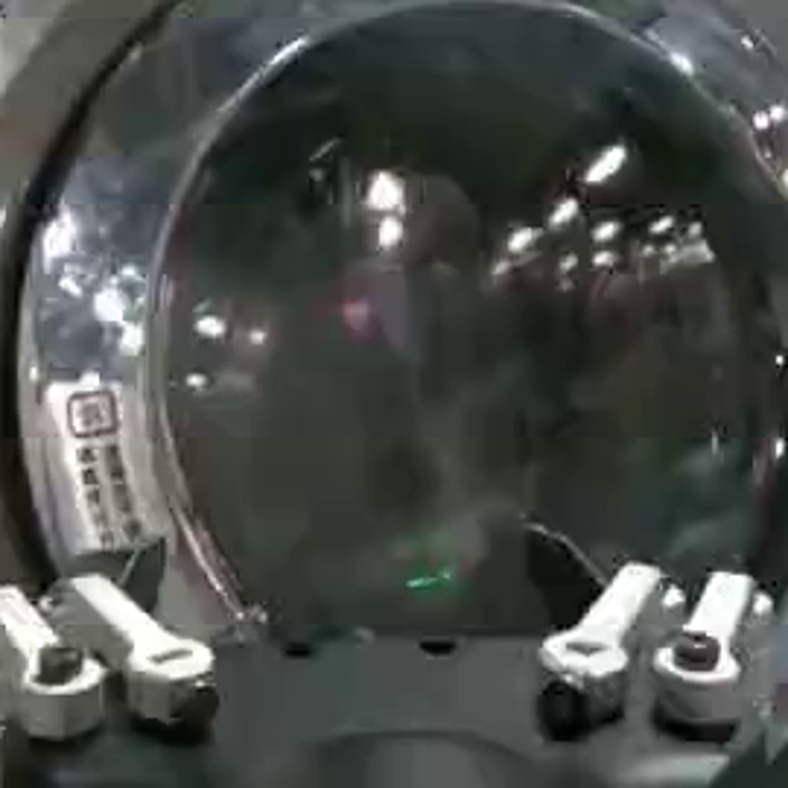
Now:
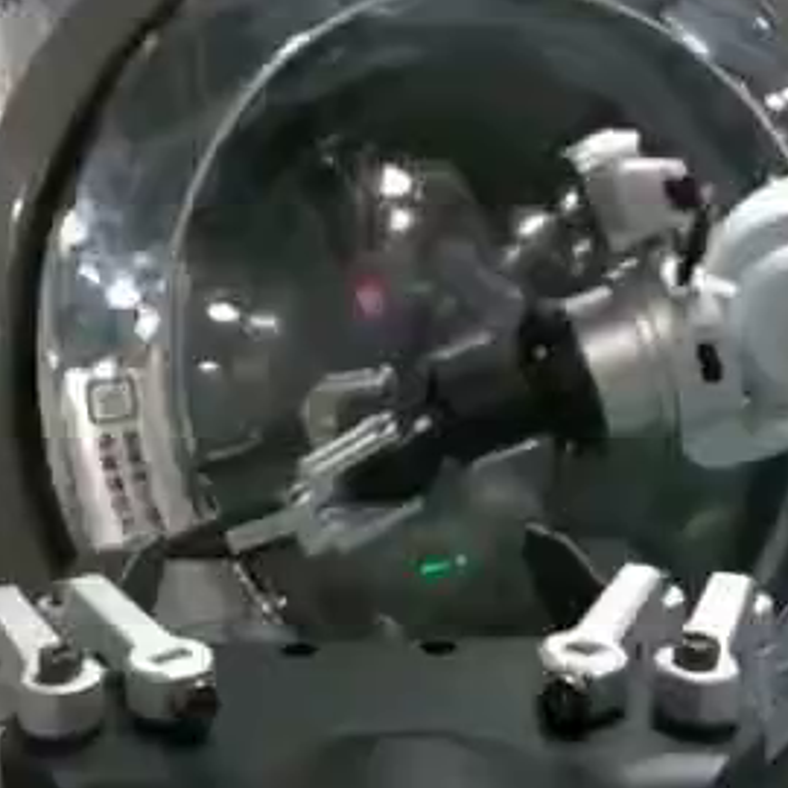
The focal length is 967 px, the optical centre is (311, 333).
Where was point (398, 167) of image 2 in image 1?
[387, 180]
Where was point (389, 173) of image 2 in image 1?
[378, 186]
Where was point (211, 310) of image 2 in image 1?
[196, 324]
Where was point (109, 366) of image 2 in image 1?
[90, 379]
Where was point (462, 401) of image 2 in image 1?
moved
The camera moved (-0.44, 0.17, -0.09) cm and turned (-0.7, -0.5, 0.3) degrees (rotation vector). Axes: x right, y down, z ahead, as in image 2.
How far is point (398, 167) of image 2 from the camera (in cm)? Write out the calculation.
Match in image 1: (387, 180)
Lens distortion: small
Corrected for the turn = (387, 180) rotated by (0.7, 0.5, -0.3) degrees = (395, 167)
Parallax in x = 395 - 398 = -3 px, too small to triangulate
Depth by eye ~ 58.5 cm
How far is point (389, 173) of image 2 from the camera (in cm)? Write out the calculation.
Match in image 1: (378, 186)
Lens distortion: small
Corrected for the turn = (378, 186) rotated by (0.7, 0.5, -0.3) degrees = (386, 173)
Parallax in x = 386 - 389 = -3 px, too small to triangulate
Depth by eye ~ 58.3 cm
